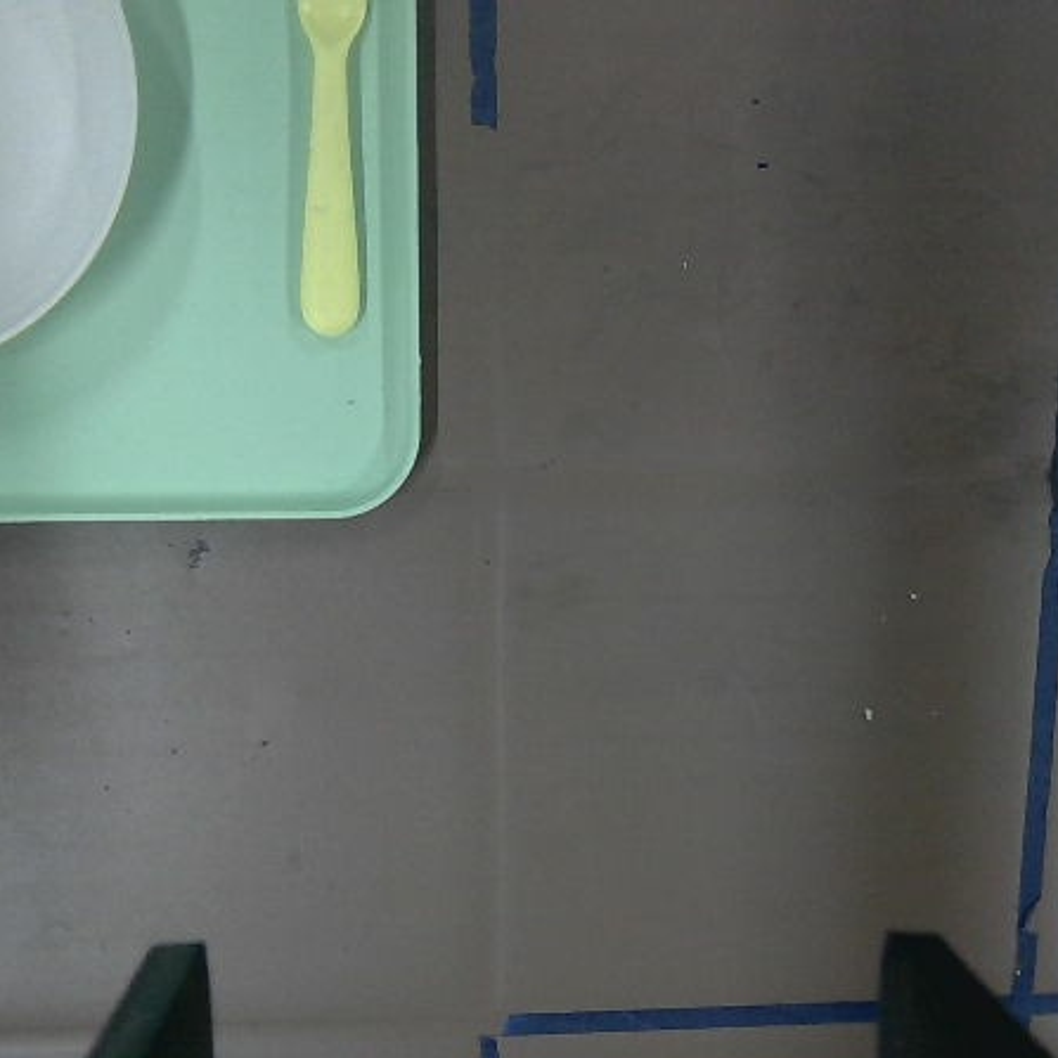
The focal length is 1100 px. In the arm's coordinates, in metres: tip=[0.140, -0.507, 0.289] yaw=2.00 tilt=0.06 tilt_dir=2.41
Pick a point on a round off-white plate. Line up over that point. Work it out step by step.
Round off-white plate: at (8, 95)
Spot straight below the gripper: (456, 656)
Offset right in the picture ≈ -0.162 m
Offset up in the picture ≈ 0.218 m
Picture right, in the arm's axes = (cos(yaw), sin(yaw)) = (cos(2.00), sin(2.00)) = (-0.416, 0.909)
Picture up, in the arm's axes = (-sin(yaw), cos(yaw)) = (-0.909, -0.416)
Move = offset right × picture right + offset up × picture up = -0.162 × (-0.416, 0.909) + 0.218 × (-0.909, -0.416) = (-0.131, -0.238) m
Target = tip + move = (0.140, -0.507) + (-0.131, -0.238) = (0.009, -0.745) m
Length of the move = √((-0.131)² + (-0.238)²) = 0.272 m
Lined up before moving (within 0.02 m)? 0.272 ≥ 0.02, so no
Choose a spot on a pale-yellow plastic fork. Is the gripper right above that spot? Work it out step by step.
Pale-yellow plastic fork: at (344, 289)
Spot straight below the gripper: (456, 656)
Offset right in the picture ≈ -0.040 m
Offset up in the picture ≈ 0.146 m
Picture right, in the arm's axes = (cos(yaw), sin(yaw)) = (cos(2.00), sin(2.00)) = (-0.416, 0.909)
Picture up, in the arm's axes = (-sin(yaw), cos(yaw)) = (-0.909, -0.416)
Move = offset right × picture right + offset up × picture up = -0.040 × (-0.416, 0.909) + 0.146 × (-0.909, -0.416) = (-0.116, -0.097) m
Target = tip + move = (0.140, -0.507) + (-0.116, -0.097) = (0.024, -0.604) m
Length of the move = √((-0.116)² + (-0.097)²) = 0.151 m
Lined up (within 0.02 m)? 0.151 ≥ 0.02, so no
